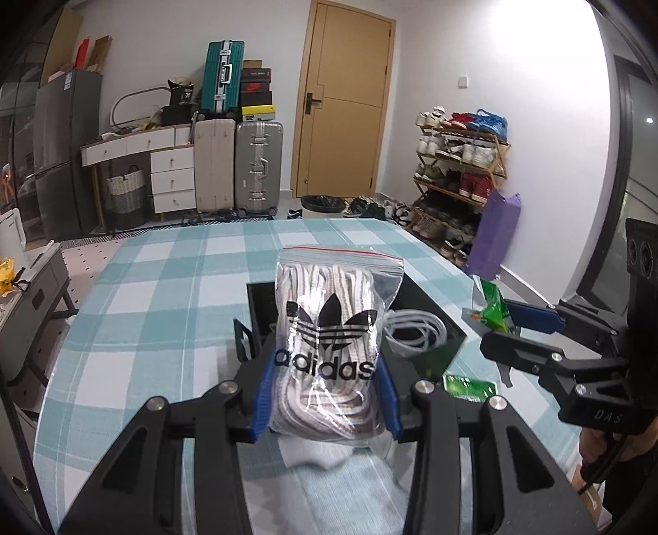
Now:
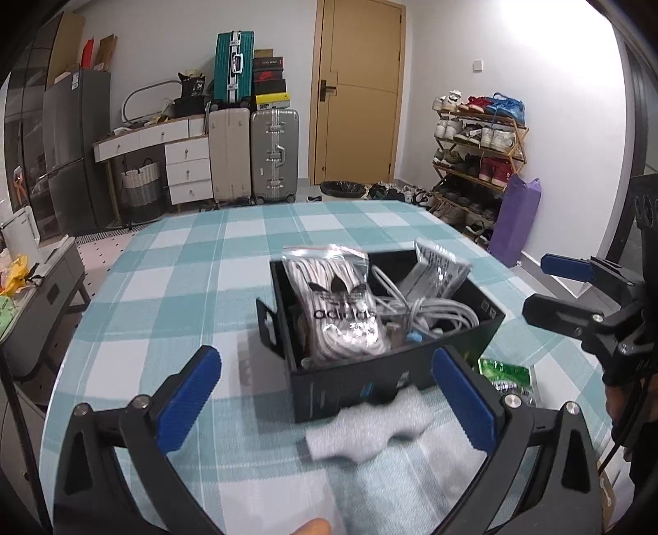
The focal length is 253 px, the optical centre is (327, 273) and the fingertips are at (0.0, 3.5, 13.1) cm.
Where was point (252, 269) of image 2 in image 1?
[231, 287]
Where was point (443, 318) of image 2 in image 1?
[409, 326]
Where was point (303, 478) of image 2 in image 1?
[277, 481]
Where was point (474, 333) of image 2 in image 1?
[438, 351]
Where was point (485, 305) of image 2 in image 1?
[448, 325]
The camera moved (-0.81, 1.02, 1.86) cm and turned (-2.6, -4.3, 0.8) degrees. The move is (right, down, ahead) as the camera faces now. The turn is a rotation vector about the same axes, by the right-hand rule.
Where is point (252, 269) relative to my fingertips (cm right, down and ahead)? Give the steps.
Match in image 1: (231, 287)
Lens distortion: small
Without the rotation = (231, 287) rotated by (2.6, 4.3, -0.8) degrees = (252, 276)
Shift in y = 276 − 269 = 7 px, too small to triangulate
Depth by eye ≈ 33.3 cm
Right of the camera ≈ -10.2 cm
Down from the camera ≈ -0.5 cm
From the fingertips = (right, down, depth) − fingertips = (-10.2, -0.5, 33.3) − (0.0, 3.5, 13.1) = (-10.2, -4.0, 20.2) cm
Between the fingers? no
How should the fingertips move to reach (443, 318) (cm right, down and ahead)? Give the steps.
Match in image 1: (409, 326)
Lens distortion: too large to triangulate
Depth by eye ≈ 19.3 cm
Right of the camera ≈ 9.6 cm
Down from the camera ≈ 3.7 cm
From the fingertips = (right, down, depth) − fingertips = (9.6, 3.7, 19.3) − (0.0, 3.5, 13.1) = (9.6, 0.2, 6.2) cm
Between the fingers? no
